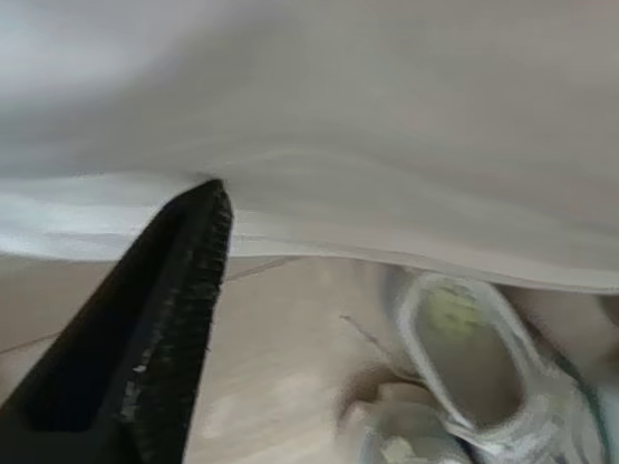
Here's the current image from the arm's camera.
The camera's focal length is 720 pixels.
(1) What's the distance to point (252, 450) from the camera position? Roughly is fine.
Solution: roughly 63 centimeters
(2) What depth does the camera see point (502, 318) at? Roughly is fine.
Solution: roughly 53 centimeters
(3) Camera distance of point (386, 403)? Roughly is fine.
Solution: roughly 58 centimeters
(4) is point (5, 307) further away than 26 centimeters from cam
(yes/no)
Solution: yes
